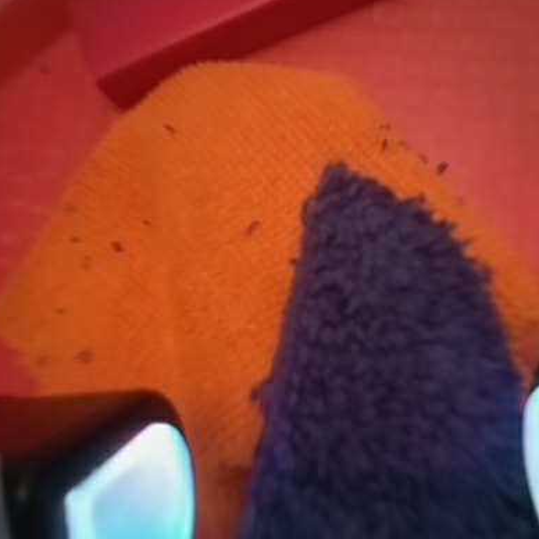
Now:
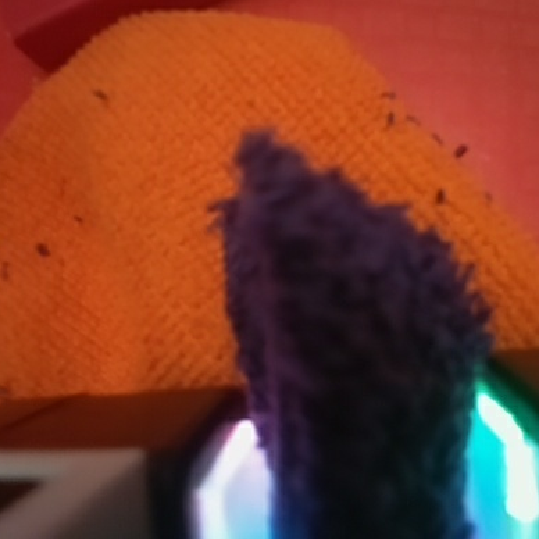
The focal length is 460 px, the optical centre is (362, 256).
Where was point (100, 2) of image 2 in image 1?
[164, 53]
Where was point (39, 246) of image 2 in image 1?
[115, 244]
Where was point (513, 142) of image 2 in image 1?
[489, 159]
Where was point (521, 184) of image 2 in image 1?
[496, 192]
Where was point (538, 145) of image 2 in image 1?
[510, 161]
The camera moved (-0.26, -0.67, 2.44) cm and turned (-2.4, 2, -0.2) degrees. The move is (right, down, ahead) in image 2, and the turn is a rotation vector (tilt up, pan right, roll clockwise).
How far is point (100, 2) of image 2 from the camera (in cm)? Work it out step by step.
In image 1: (164, 53)
Lens distortion: too large to triangulate
Depth ~ 8.6 cm
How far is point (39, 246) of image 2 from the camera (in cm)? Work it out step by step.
In image 1: (115, 244)
Lens distortion: too large to triangulate
Depth ~ 8.7 cm
